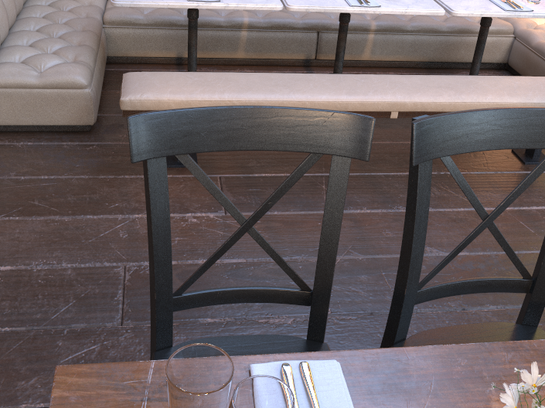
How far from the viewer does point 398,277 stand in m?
1.54

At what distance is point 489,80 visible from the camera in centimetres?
330

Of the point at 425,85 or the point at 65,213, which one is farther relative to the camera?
the point at 425,85

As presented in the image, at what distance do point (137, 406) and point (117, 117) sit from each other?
2.67m

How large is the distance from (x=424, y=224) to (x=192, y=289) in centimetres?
117

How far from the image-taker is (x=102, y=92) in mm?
3813

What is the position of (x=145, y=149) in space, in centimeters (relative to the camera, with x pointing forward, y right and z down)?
(129, -24, -10)

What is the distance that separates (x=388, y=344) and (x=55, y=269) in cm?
135

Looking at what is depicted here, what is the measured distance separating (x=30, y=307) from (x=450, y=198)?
184 cm

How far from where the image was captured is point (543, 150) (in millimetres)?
3599

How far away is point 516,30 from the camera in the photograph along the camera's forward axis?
4.46 m

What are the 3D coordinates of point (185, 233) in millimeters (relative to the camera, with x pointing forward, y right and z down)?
(2718, -343, 117)

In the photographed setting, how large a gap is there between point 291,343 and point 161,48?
116 inches

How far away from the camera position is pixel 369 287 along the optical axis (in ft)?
8.26

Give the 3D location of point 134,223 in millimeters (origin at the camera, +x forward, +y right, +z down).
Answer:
(2750, -556, 78)

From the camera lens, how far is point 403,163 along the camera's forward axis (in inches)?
132

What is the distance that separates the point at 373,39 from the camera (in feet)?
14.2

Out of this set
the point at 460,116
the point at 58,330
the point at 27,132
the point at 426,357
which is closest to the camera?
the point at 426,357

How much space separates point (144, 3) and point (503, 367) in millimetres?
2426

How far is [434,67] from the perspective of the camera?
14.9ft

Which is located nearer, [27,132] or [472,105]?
[472,105]

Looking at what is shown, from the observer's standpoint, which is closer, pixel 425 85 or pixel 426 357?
pixel 426 357

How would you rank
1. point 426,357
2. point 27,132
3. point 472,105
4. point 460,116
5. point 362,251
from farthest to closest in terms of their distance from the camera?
point 27,132, point 472,105, point 362,251, point 460,116, point 426,357
